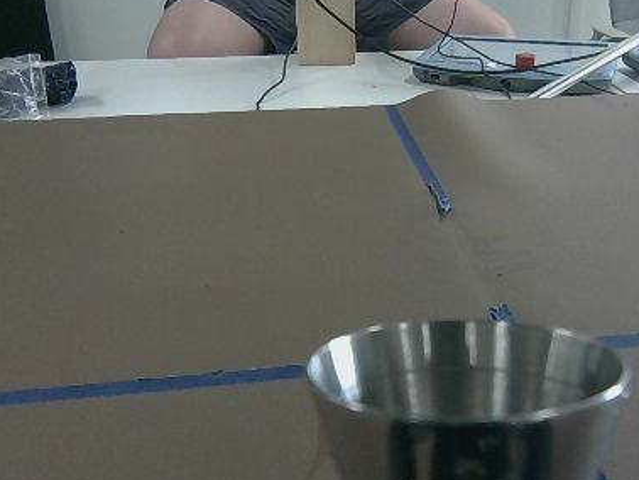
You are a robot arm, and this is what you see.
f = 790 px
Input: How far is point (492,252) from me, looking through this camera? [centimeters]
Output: ~43.7 cm
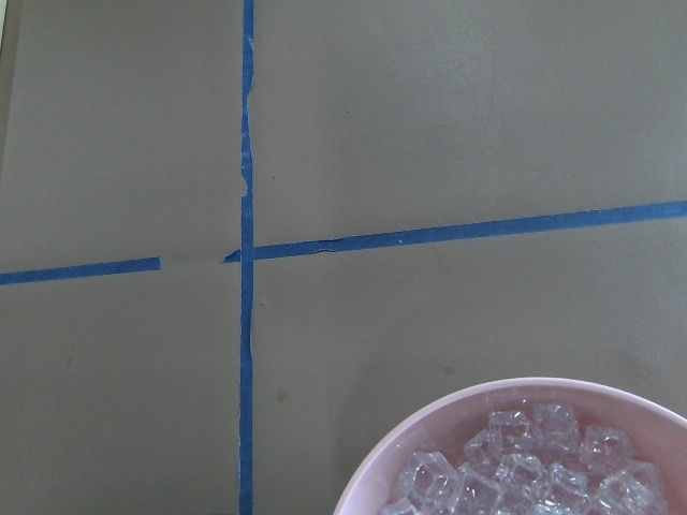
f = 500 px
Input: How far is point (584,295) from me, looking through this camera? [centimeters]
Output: ~31.1 cm
